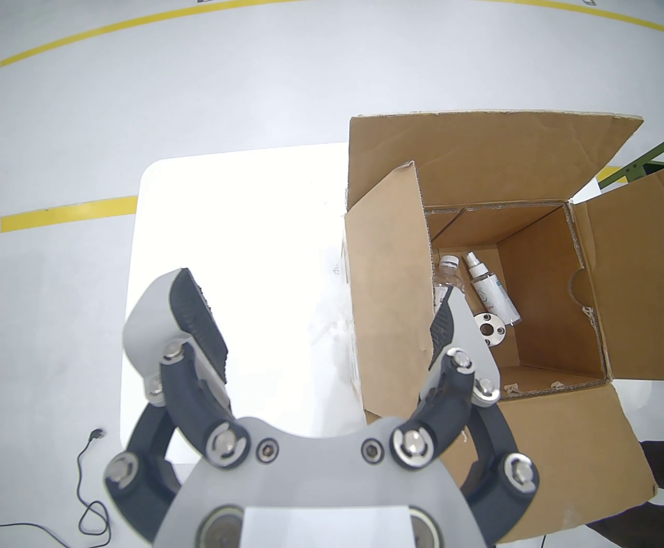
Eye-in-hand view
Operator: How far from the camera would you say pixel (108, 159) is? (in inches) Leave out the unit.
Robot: 48.2
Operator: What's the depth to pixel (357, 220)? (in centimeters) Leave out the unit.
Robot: 29.4
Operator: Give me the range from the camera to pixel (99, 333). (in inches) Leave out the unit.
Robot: 41.3
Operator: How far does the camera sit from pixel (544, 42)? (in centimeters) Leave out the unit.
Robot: 140.8
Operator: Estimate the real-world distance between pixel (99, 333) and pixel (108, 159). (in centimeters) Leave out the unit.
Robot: 89.5
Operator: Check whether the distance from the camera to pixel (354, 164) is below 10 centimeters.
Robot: no
